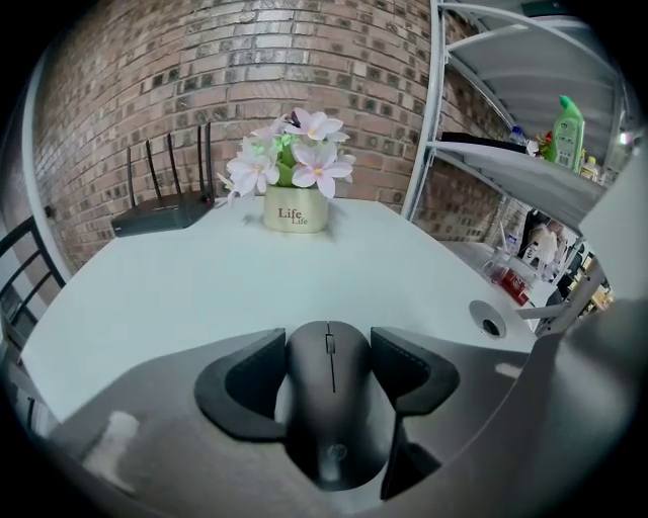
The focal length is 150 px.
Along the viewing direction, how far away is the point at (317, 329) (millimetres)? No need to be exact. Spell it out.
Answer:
ninety-six millimetres
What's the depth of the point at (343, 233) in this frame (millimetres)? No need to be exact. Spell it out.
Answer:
two hundred eighty-six millimetres
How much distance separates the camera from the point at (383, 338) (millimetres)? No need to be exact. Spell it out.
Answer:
seventy-five millimetres
